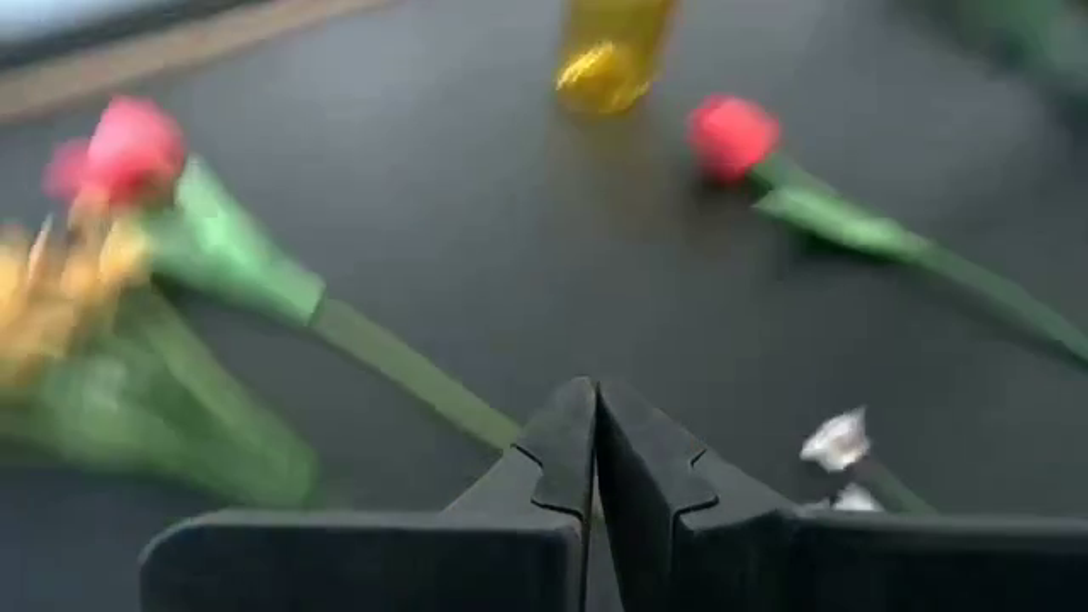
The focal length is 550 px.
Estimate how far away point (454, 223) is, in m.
0.284
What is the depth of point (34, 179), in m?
0.269
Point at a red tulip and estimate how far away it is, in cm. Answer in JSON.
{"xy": [111, 170], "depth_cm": 25.7}
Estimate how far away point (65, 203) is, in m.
0.265
